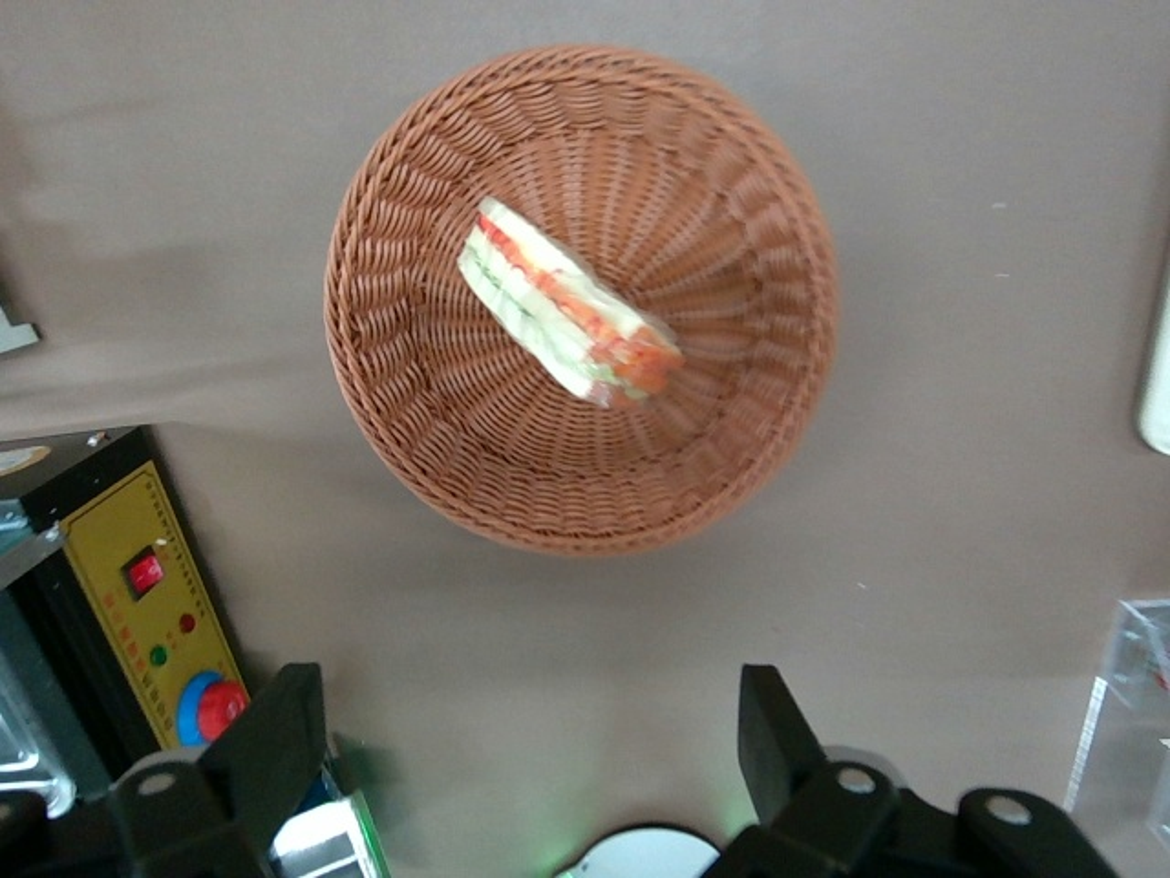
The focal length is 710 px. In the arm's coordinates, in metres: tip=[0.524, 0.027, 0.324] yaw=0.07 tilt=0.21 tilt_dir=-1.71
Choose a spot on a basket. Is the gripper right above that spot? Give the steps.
Basket: at (615, 147)
Where the gripper would land: (589, 348)
Error right in the picture ≈ 0.016 m
Error up in the picture ≈ 0.122 m
Picture right, in the arm's axes = (cos(yaw), sin(yaw)) = (cos(0.07), sin(0.07)) = (0.998, 0.070)
Picture up, in the arm's axes = (-sin(yaw), cos(yaw)) = (-0.070, 0.998)
Move = error right * picture right + error up * picture up = 0.016 * (0.998, 0.070) + 0.122 * (-0.070, 0.998) = (0.007, 0.123) m
Target = tip + move = (0.524, 0.027) + (0.007, 0.123) = (0.531, 0.150) m
Distance to move = sqrt(0.007^2 + 0.123^2) = 0.123 m
Lined up (within 0.02 m)? 0.123 >= 0.02, so no
